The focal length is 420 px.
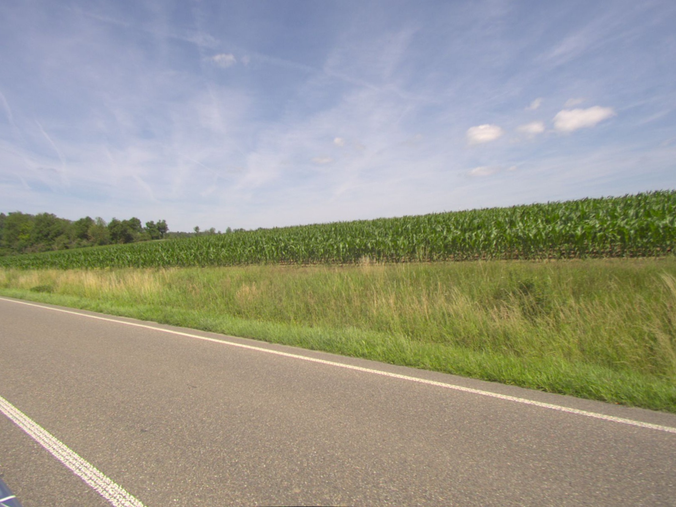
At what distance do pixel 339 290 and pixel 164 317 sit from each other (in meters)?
4.33

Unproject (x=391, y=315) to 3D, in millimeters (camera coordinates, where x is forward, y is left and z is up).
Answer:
(8484, -1052, -1201)

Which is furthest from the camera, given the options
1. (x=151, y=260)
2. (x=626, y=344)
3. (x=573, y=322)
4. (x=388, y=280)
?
(x=151, y=260)

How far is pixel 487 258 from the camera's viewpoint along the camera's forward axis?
39.4 feet

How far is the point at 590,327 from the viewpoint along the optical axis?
700 centimetres

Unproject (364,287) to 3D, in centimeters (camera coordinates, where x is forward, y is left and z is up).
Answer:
(1039, -63, -82)

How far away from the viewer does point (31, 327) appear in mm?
9332

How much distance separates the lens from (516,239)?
12294mm

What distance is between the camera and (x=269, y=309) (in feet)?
35.9

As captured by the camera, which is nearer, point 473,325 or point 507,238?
point 473,325

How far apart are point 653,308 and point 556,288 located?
154cm

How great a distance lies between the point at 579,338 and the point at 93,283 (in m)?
17.7

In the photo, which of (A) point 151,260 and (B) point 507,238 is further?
(A) point 151,260

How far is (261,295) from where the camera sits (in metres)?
11.8

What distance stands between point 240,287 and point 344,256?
11.6 ft

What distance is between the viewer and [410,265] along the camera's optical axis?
37.6 ft

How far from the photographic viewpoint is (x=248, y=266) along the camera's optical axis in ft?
56.1

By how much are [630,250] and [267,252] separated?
10.8m

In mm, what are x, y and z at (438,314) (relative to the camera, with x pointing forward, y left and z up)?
(8331, -1928, -1144)

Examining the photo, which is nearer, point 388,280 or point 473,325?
point 473,325

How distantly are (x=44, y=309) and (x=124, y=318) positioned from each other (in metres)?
4.37

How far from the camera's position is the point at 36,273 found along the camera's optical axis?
27.7 metres

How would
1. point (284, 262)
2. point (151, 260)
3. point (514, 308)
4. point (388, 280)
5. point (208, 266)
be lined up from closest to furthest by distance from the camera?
point (514, 308), point (388, 280), point (284, 262), point (208, 266), point (151, 260)
